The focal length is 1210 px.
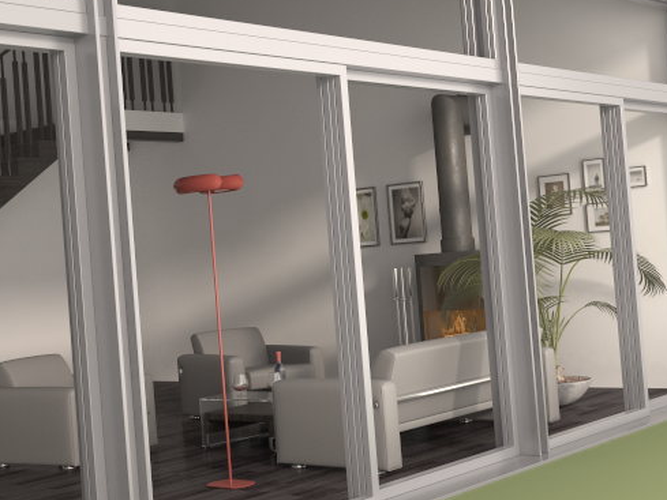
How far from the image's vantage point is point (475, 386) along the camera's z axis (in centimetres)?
794

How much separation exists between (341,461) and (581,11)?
5.12m

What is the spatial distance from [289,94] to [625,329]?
197 inches

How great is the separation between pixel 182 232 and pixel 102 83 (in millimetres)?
8821

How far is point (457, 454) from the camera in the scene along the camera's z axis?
24.9 feet

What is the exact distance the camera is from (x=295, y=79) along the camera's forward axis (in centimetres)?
1239

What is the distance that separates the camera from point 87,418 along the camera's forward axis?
4.70m

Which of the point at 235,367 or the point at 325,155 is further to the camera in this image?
the point at 235,367

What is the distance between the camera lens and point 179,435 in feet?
30.1

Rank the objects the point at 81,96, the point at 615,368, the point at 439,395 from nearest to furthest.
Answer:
the point at 81,96
the point at 439,395
the point at 615,368

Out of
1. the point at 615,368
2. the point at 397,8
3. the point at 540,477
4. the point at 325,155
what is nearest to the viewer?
the point at 325,155

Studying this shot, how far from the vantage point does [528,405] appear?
7286 mm

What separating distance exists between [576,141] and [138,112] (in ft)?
15.5

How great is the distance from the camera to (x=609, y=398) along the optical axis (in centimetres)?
981

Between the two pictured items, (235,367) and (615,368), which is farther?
(615,368)

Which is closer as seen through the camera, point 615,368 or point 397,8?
point 615,368

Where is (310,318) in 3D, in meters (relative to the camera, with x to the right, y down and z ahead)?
(-0.24, 0.70, 12.41)

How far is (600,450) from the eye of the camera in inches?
293

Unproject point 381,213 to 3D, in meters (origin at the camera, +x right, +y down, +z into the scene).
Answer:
(0.45, -0.36, 11.83)

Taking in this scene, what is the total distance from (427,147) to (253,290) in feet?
8.55

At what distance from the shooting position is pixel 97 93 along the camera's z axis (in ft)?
15.3

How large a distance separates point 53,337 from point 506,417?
6960 mm

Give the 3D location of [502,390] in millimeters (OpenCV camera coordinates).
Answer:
(989, 830, 7321)
